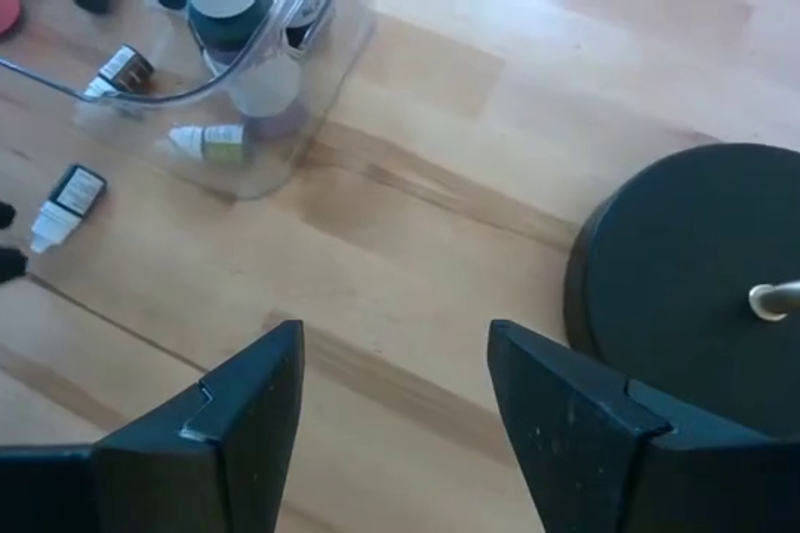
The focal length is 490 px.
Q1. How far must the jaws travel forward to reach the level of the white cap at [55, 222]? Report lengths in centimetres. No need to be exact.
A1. 13 cm.

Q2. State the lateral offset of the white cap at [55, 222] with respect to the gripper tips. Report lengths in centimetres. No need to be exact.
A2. About 16 cm left, I think.

